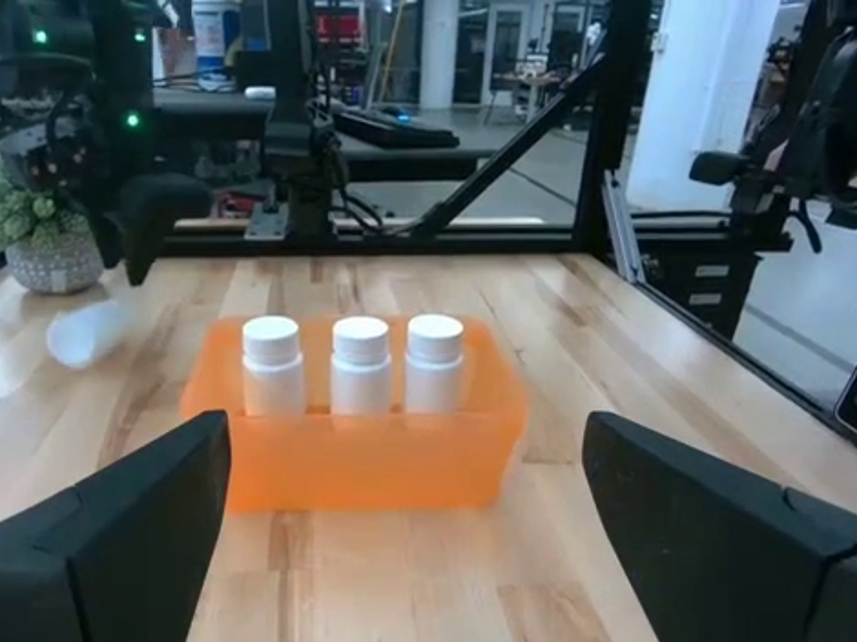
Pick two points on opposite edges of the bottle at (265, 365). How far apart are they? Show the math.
Physical span ≈ 3.4 cm
Edges: (243, 365), (301, 365)
Span in pixels = 301 − 243 = 58 px
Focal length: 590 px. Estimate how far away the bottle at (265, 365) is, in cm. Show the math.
Distance from the camera = focal length × physical span / span in pixels = 590 × 3.4 / 58 = 34.6 cm
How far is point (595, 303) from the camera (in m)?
0.628
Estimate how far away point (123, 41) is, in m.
0.393
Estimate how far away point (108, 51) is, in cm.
38.9
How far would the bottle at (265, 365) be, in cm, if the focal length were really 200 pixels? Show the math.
Distance from the camera = focal length × physical span / span in pixels = 200 × 3.4 / 58 = 11.7 cm
